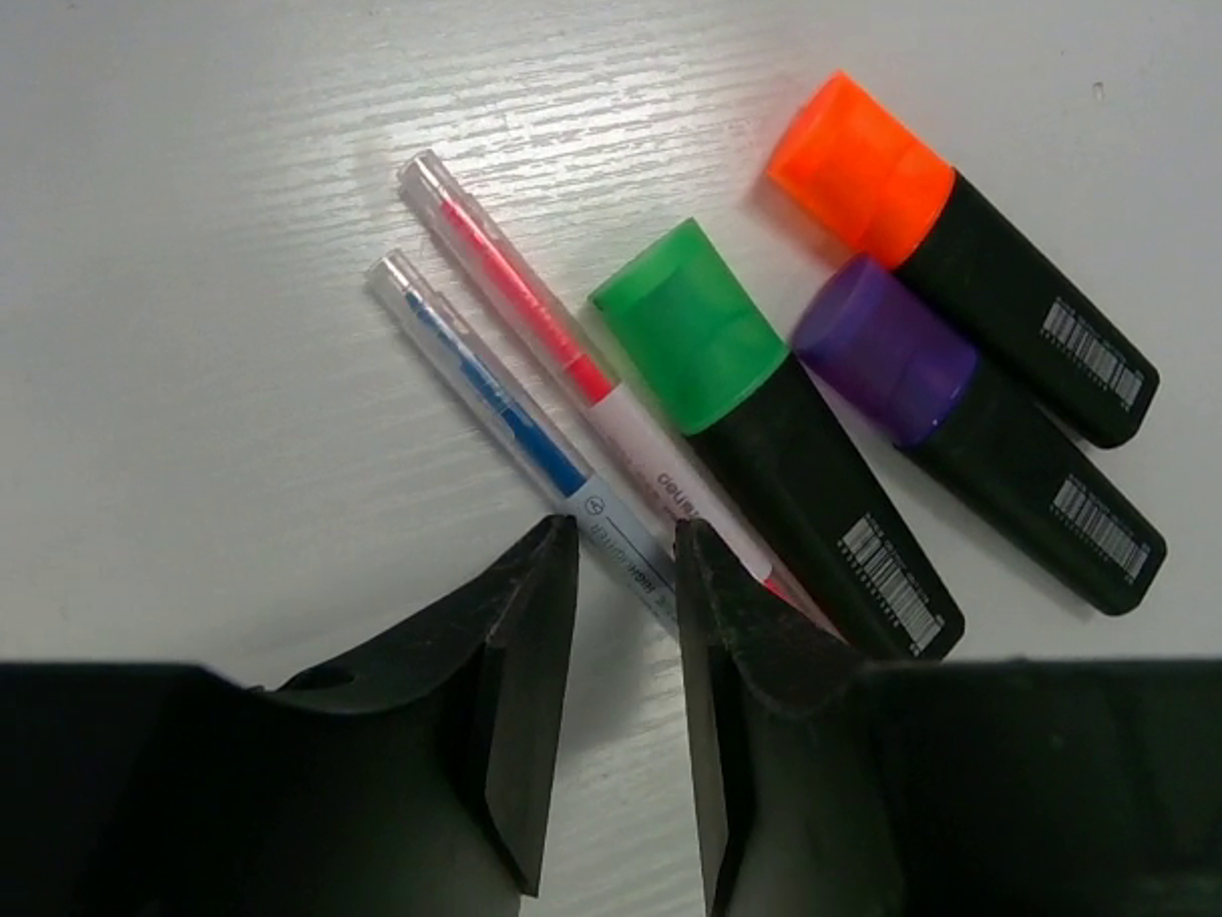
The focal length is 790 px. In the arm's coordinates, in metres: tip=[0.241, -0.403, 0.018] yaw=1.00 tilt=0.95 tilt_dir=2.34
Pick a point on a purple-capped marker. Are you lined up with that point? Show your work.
Purple-capped marker: pixel (869, 338)
Going straight down, the gripper lands at: (615, 530)
Offset right in the image ≈ 0.048 m
Offset up in the image ≈ 0.037 m
Image right, in the arm's axes = (cos(yaw), sin(yaw)) = (cos(1.00), sin(1.00)) = (0.540, 0.841)
Image up, in the arm's axes = (-sin(yaw), cos(yaw)) = (-0.841, 0.540)
Move = offset right × image right + offset up × image up = 0.048 × (0.540, 0.841) + 0.037 × (-0.841, 0.540) = (-0.005, 0.060) m
Goal = tip + move = (0.241, -0.403) + (-0.005, 0.060) = (0.236, -0.343) m
Distance to move = √((-0.005)² + 0.060²) = 0.060 m
Lined up (within 0.02 m)? 0.060 ≥ 0.02, so no
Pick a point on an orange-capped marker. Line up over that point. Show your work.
Orange-capped marker: pixel (851, 163)
Going straight down, the gripper lands at: (615, 530)
Offset right in the image ≈ 0.043 m
Offset up in the image ≈ 0.069 m
Image right, in the arm's axes = (cos(yaw), sin(yaw)) = (cos(1.00), sin(1.00)) = (0.540, 0.841)
Image up, in the arm's axes = (-sin(yaw), cos(yaw)) = (-0.841, 0.540)
Move = offset right × image right + offset up × image up = 0.043 × (0.540, 0.841) + 0.069 × (-0.841, 0.540) = (-0.035, 0.073) m
Goal = tip + move = (0.241, -0.403) + (-0.035, 0.073) = (0.206, -0.330) m
Distance to move = √((-0.035)² + 0.073²) = 0.081 m
Already lined up (within 0.02 m)? 0.081 ≥ 0.02, so no
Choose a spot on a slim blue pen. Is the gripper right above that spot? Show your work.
Slim blue pen: pixel (423, 312)
Going straight down, the gripper lands at: (615, 530)
Offset right in the image ≈ -0.035 m
Offset up in the image ≈ 0.040 m
Image right, in the arm's axes = (cos(yaw), sin(yaw)) = (cos(1.00), sin(1.00)) = (0.540, 0.841)
Image up, in the arm's axes = (-sin(yaw), cos(yaw)) = (-0.841, 0.540)
Move = offset right × image right + offset up × image up = -0.035 × (0.540, 0.841) + 0.040 × (-0.841, 0.540) = (-0.053, -0.008) m
Goal = tip + move = (0.241, -0.403) + (-0.053, -0.008) = (0.188, -0.411) m
Distance to move = √((-0.053)² + (-0.008)²) = 0.054 m
Lined up (within 0.02 m)? 0.054 ≥ 0.02, so no
